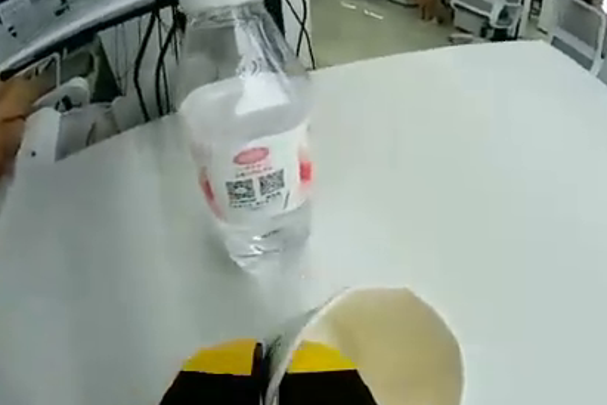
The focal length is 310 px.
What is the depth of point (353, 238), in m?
0.206
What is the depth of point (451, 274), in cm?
17.7
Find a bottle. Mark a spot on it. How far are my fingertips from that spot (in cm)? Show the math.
Where the fingertips would meet: at (285, 326), depth ~ 12.8 cm
Bottle: at (242, 93), depth ~ 10.3 cm
Forward = object depth - fingertip depth = 10.3 - 12.8 = -2.5 cm
Right of the fingertips ~ -1.7 cm
Down from the fingertips ~ -9.1 cm
Distance = sqrt(forward**2 + right**2 + down**2) = sqrt((-2.5)**2 + (-1.7)**2 + (-9.1)**2) = 9.6 cm
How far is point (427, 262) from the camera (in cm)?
18.6
